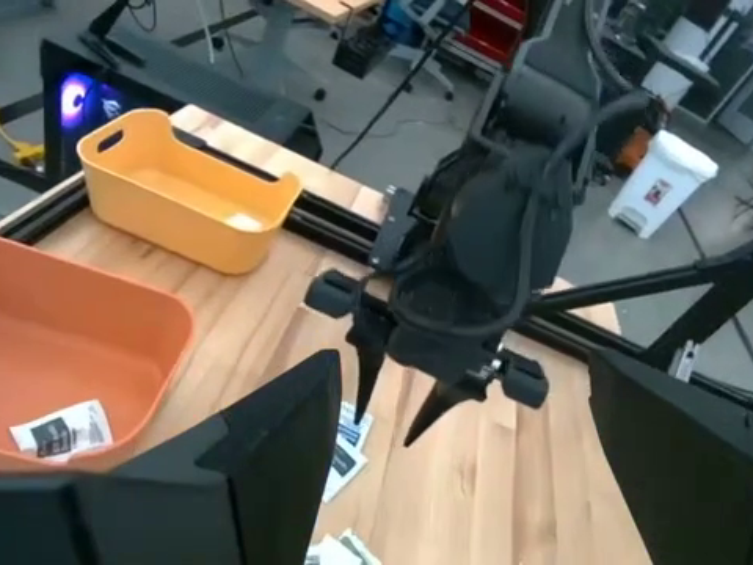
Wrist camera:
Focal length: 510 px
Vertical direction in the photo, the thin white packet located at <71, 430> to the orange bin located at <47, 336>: up.
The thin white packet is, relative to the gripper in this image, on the left.
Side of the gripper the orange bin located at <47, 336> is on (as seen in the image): left
